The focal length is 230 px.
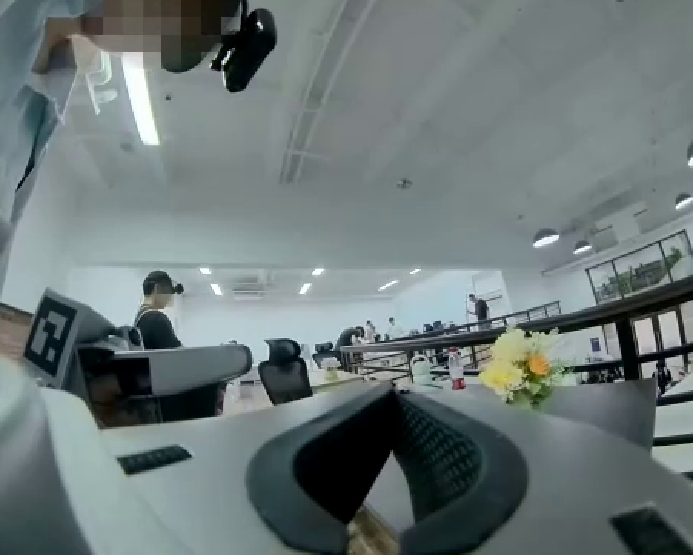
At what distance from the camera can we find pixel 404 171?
3548mm

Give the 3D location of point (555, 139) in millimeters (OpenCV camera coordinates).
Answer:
(3238, -2252, 2430)

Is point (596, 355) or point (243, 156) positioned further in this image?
point (596, 355)

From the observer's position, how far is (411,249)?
12.874 ft

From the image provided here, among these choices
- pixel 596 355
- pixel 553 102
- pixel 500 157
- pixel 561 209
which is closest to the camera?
pixel 553 102

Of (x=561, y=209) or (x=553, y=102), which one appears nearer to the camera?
(x=553, y=102)

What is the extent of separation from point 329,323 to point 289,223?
3.553 m

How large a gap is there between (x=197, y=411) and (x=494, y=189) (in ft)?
16.880

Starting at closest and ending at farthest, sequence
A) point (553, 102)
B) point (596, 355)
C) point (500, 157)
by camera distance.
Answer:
1. point (553, 102)
2. point (500, 157)
3. point (596, 355)

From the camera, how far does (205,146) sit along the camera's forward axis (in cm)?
263.1

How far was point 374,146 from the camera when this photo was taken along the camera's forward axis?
120.05 inches

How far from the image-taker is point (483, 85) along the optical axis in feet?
6.419

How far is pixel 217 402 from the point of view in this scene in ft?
0.621

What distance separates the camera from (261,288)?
6.382 metres

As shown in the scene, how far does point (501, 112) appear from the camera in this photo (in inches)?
89.50

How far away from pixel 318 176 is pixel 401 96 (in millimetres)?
1771

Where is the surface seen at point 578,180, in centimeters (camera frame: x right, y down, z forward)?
(465.2, -201.1, 308.4)

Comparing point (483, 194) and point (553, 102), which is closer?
point (553, 102)

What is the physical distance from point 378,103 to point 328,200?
5.308ft

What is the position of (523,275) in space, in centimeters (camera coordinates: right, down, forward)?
(471.5, -0.8, 514.4)

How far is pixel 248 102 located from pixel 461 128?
2.736m

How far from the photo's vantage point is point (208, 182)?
3072mm

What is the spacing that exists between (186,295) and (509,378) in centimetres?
738.4
